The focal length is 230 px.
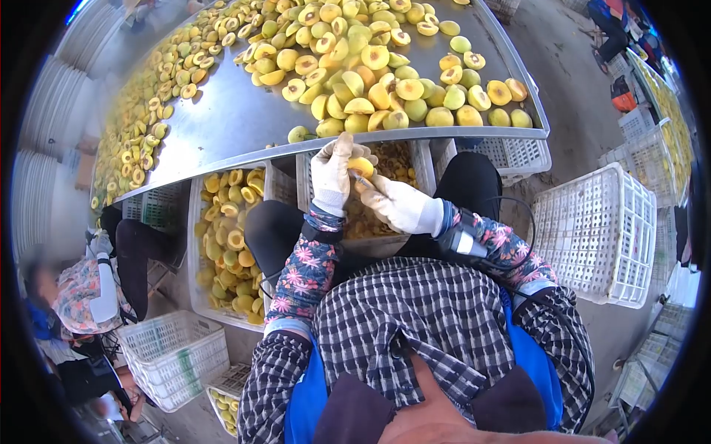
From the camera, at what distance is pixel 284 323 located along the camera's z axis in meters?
0.307

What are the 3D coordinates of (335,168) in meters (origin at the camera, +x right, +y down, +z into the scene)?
(-0.032, -0.062, 0.310)

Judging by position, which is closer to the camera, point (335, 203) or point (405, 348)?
point (405, 348)

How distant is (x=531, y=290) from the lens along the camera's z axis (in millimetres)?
247

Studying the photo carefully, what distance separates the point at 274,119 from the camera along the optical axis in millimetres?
498

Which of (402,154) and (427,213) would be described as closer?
(427,213)

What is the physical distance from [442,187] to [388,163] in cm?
31.7

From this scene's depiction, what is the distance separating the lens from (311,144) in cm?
42.9

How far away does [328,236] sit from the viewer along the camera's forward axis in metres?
0.342

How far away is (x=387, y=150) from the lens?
796 millimetres

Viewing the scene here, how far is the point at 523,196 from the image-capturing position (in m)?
0.737

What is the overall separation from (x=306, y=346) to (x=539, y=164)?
0.789 meters

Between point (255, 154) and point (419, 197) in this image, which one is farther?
point (255, 154)

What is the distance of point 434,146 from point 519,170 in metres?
0.280

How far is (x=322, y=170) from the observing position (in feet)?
1.052

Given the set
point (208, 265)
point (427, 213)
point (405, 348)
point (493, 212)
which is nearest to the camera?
point (405, 348)

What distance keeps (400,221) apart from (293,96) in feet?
1.248

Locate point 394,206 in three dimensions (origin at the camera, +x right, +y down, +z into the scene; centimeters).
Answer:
(4.9, -0.9, 31.1)

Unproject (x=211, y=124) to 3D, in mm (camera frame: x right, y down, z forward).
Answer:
(-443, -265, 540)

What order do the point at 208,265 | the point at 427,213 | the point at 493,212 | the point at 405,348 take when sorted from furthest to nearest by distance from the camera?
the point at 208,265, the point at 493,212, the point at 427,213, the point at 405,348

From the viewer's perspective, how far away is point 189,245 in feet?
2.101

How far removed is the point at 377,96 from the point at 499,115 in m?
0.275

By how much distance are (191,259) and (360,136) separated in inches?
28.30
